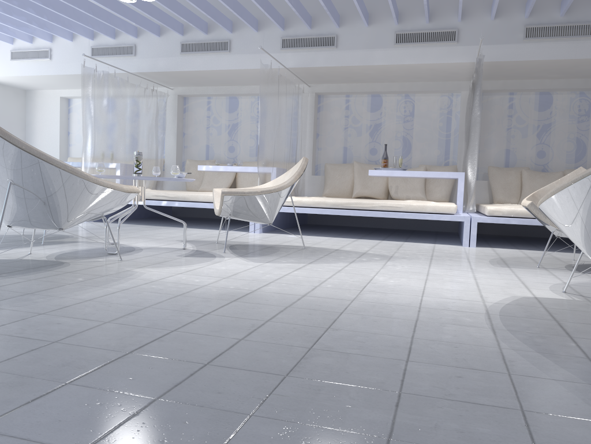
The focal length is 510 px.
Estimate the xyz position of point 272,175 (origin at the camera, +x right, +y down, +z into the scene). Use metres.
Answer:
(-0.27, -0.55, 6.04)

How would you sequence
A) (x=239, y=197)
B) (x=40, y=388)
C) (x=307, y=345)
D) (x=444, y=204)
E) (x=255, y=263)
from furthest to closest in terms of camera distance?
1. (x=444, y=204)
2. (x=239, y=197)
3. (x=255, y=263)
4. (x=307, y=345)
5. (x=40, y=388)

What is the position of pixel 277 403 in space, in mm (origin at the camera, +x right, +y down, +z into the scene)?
(-40, 411, 1160)

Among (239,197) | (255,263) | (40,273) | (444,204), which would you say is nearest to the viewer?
(40,273)

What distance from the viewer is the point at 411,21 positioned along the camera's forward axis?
5945 mm

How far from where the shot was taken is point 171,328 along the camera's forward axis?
1733 millimetres

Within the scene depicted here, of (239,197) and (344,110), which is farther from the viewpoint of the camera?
(344,110)

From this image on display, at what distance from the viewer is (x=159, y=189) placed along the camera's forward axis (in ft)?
25.5

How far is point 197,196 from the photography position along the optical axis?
5713 millimetres

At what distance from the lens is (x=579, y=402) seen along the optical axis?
1.23 meters

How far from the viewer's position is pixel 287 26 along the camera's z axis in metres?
6.37

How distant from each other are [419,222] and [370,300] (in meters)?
4.91

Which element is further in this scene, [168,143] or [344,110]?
[168,143]

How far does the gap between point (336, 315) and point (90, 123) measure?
5167mm

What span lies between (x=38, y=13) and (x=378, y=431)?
22.3 ft

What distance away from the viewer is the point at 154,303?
2.09 m

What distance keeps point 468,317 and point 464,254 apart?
234 centimetres

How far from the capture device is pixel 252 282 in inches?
104

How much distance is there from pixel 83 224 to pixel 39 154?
3458 mm

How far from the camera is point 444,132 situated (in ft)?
23.1

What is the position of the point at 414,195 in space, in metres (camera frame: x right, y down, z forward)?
(1.57, -0.35, 6.73)

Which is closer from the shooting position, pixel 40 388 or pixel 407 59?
pixel 40 388

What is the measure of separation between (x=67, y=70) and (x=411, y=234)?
5.32m
